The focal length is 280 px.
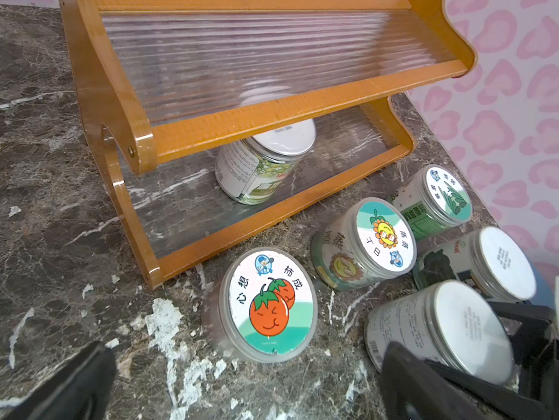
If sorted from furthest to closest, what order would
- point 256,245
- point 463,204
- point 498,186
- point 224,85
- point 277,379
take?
point 498,186 > point 463,204 > point 256,245 > point 277,379 > point 224,85

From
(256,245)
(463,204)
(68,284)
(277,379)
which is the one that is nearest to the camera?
(68,284)

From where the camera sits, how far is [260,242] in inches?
13.61

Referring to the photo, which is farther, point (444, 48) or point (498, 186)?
point (498, 186)

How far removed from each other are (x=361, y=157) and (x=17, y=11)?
53.8 cm

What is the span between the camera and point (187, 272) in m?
0.290

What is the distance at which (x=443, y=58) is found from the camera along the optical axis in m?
0.414

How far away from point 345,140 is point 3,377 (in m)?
0.502

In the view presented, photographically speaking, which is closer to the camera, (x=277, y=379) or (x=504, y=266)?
(x=277, y=379)

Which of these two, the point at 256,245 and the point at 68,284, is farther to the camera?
the point at 256,245

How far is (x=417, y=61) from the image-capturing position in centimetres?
37.4

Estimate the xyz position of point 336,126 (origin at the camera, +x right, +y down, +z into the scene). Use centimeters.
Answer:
(9.6, -13.7, 50.0)

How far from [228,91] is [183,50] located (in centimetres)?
4.8

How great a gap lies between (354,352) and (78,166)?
370 millimetres

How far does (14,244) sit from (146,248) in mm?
121

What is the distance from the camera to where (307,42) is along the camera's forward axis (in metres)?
0.281

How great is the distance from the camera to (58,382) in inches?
2.64

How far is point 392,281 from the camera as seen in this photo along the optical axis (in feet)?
1.365

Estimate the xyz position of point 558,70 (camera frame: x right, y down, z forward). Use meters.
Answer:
(0.498, -0.238, 0.562)

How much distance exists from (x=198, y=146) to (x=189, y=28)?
11.6 centimetres

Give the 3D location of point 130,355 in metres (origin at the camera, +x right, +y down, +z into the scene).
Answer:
(-0.134, 0.121, 0.239)

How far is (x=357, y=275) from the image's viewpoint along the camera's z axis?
325mm

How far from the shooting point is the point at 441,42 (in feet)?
1.423
